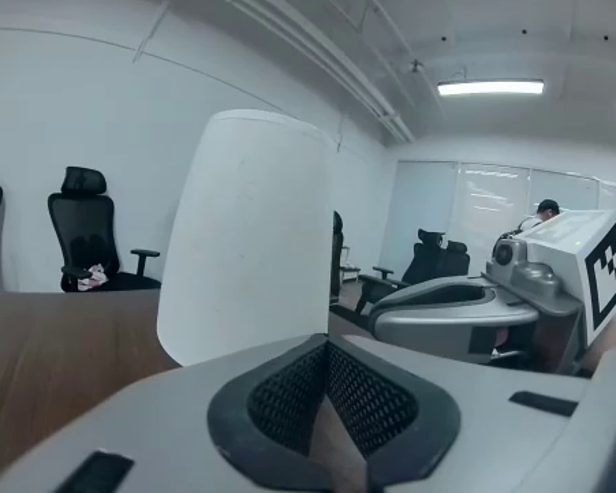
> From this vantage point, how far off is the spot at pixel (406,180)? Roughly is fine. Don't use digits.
three hundred nineteen centimetres
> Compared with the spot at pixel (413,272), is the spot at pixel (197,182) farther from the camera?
no
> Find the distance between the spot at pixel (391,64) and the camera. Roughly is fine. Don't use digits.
two hundred fifteen centimetres
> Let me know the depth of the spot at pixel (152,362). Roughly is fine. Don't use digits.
thirty-three centimetres
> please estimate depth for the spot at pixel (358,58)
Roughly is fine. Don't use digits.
two hundred eight centimetres
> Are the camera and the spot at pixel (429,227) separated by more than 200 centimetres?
yes
